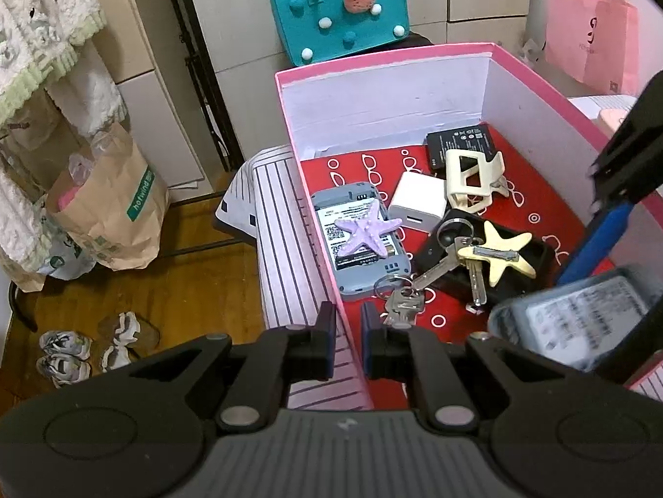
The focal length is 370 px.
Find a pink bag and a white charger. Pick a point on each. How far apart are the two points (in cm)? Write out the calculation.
Pink bag: pixel (590, 39), depth ≈ 73.9 cm
White charger: pixel (416, 208), depth ≈ 28.0 cm
Offset across the image ≈ 79.4 cm
Depth offset = 73.9 − 28.0 = 45.9 cm
Straight-line distance = √(offset across the image² + depth offset²) = √(79.4² + 45.9²) = 91.7 cm
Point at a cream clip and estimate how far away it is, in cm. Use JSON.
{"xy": [473, 179], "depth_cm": 28.9}
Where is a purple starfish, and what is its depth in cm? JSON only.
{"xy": [365, 230], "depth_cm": 27.1}
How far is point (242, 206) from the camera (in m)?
0.454
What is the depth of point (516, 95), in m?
0.289
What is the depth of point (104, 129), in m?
0.867
